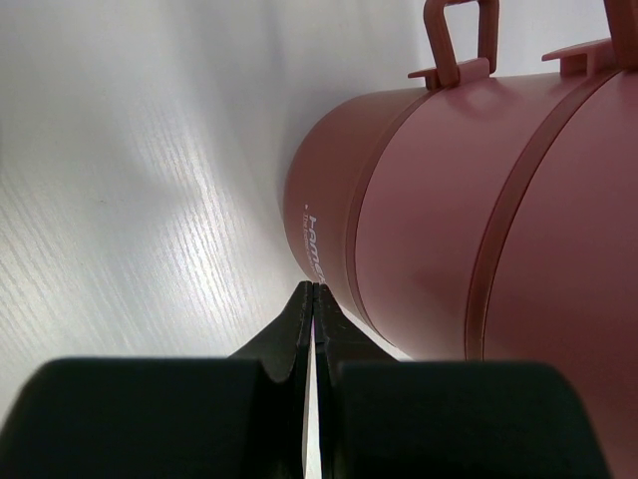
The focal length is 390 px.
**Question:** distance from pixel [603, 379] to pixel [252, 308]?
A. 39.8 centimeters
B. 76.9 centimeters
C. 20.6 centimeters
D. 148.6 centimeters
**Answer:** C.

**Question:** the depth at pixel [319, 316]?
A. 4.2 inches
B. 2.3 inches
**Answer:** A.

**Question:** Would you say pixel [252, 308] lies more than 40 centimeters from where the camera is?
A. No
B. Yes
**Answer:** A.

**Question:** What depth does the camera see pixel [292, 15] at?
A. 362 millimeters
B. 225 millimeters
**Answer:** B.

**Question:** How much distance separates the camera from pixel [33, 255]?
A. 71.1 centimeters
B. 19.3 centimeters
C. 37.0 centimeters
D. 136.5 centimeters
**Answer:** B.

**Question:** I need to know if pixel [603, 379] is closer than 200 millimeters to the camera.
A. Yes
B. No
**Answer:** A.

